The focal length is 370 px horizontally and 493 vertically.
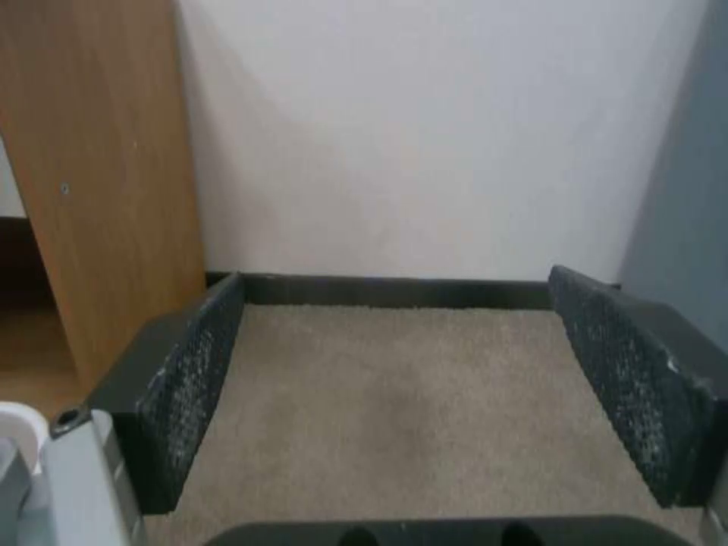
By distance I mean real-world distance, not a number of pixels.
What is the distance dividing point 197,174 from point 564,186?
68.3cm

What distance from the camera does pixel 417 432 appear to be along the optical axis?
55.1 cm

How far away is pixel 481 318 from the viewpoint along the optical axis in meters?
0.753

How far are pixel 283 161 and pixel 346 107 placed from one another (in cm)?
13.3

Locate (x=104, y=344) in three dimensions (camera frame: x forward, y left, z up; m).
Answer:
(0.415, 0.298, -0.062)

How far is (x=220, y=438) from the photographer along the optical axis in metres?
0.522

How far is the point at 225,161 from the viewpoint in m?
0.649

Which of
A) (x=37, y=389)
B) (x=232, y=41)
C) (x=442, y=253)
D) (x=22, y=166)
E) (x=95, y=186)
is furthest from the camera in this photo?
(x=442, y=253)

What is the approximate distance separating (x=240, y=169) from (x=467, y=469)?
52.3cm

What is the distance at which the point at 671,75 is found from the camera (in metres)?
0.634

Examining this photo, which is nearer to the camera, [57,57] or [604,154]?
[57,57]

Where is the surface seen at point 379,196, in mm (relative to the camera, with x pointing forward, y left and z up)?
(688, -26, 107)

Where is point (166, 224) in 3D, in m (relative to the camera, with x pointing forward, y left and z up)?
(0.554, 0.302, 0.055)

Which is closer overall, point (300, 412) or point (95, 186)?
point (95, 186)

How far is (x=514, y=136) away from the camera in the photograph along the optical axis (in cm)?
66.1

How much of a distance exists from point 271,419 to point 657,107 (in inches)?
30.56

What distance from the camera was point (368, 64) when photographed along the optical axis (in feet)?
1.979

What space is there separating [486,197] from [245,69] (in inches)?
18.16

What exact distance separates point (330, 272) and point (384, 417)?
26.2cm

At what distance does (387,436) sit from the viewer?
1.784ft

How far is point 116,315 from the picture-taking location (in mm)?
437

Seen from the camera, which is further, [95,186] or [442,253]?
[442,253]

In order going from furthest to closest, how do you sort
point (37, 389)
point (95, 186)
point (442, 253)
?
point (442, 253), point (37, 389), point (95, 186)
